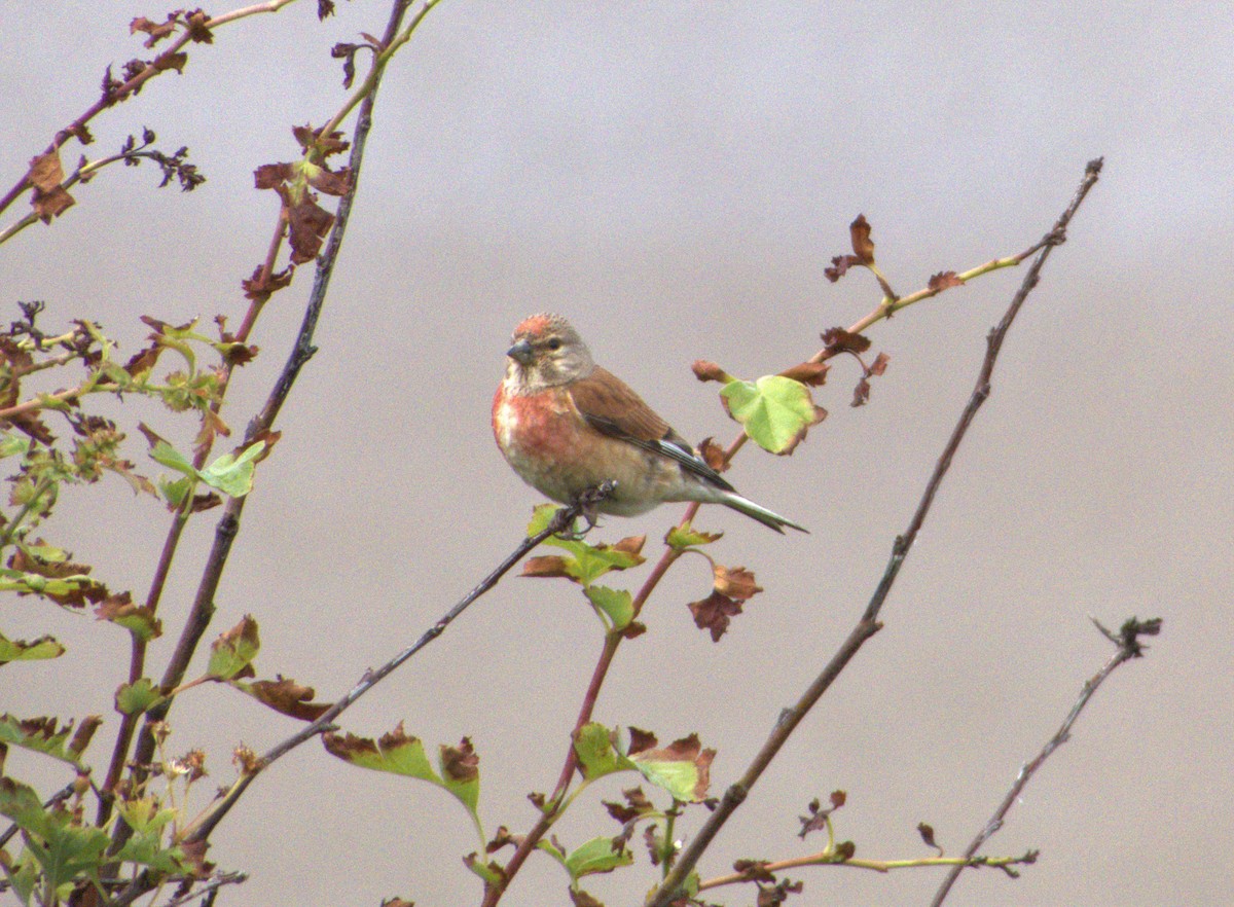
Quick one: depth of the withered leaf seen at (289, 697)?
32.2 inches.
What's the distance from my viewpoint to the green leaf seen at (385, 754)?
32.9 inches.
For the log: distance between the withered leaf seen at (289, 697) and the green leaf seen at (385, 754)?
1.8 inches.
What's the length of the vector from point (291, 240) to point (763, 420)?
7.8 inches.
Need depth of point (181, 392) from the camera.
31.5 inches.
Estimate how far point (328, 192) lies from point (181, 392) in the physical scene.
3.8 inches.
What is the distance between the camera and point (291, 240)?
32.5 inches.
Tell me the distance from the viewpoint to point (328, 192).
32.4 inches.
